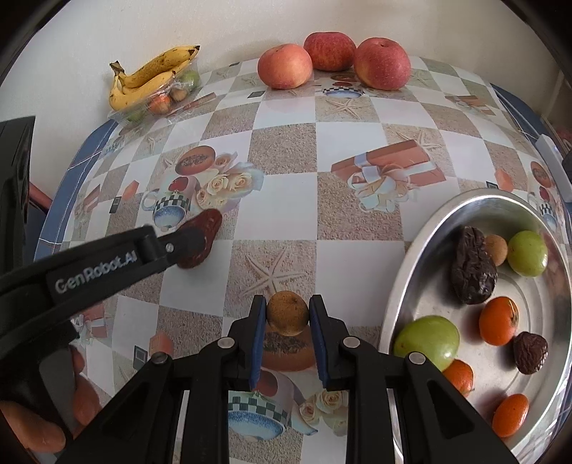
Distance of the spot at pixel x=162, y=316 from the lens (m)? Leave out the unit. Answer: 0.16
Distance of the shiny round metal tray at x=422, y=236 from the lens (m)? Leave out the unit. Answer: 0.11
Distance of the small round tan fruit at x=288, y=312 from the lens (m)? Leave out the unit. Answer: 0.11
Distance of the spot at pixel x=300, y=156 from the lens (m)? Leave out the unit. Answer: 0.18
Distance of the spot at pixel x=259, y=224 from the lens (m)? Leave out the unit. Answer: 0.17
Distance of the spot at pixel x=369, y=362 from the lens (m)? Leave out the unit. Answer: 0.07
